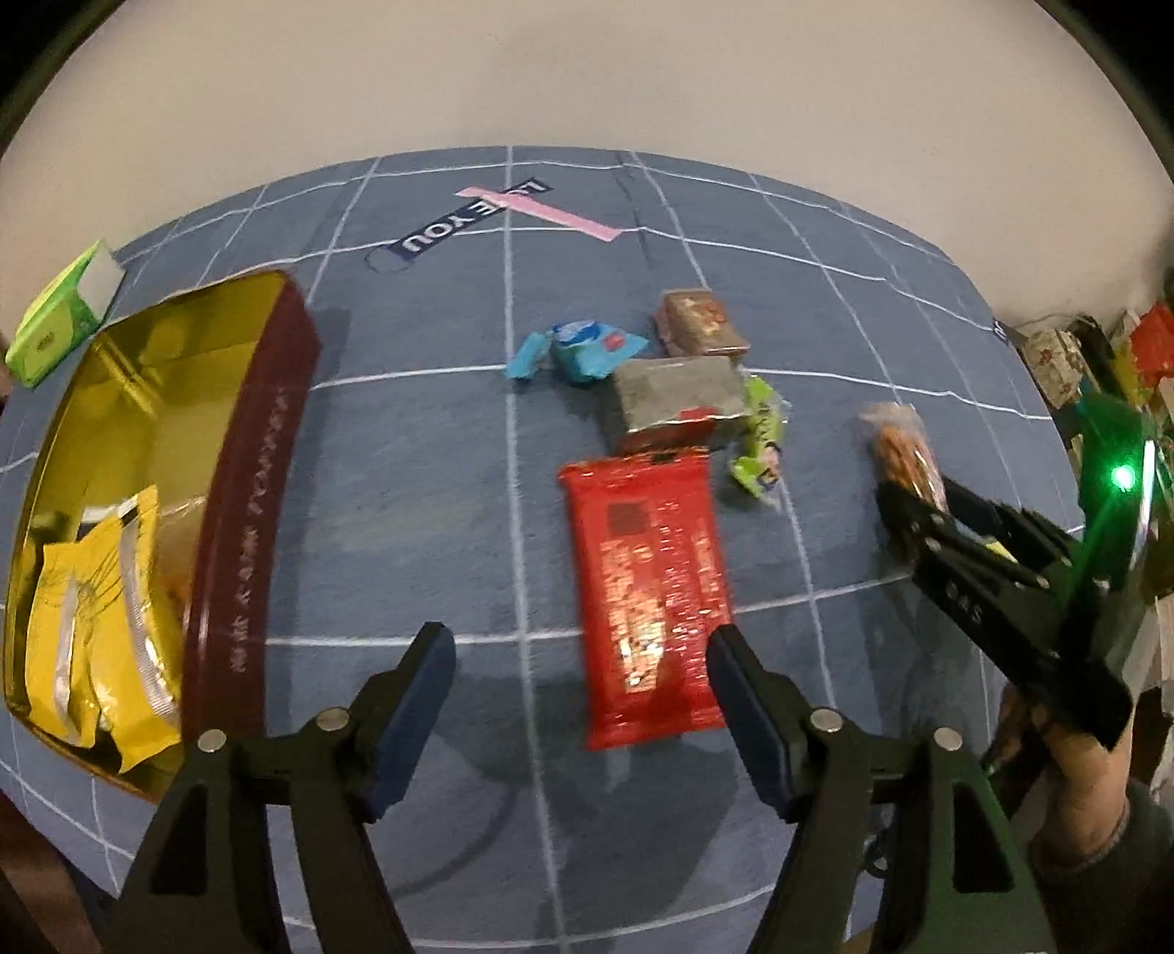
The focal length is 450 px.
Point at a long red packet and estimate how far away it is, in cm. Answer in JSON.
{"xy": [646, 594], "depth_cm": 15.7}
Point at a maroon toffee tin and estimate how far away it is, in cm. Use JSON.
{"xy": [249, 514], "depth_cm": 13.9}
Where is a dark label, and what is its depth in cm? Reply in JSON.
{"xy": [468, 220], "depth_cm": 25.9}
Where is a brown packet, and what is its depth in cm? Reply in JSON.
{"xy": [697, 321], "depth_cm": 20.6}
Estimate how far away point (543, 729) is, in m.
0.15
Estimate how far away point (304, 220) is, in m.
0.25
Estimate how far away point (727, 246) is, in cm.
27.9
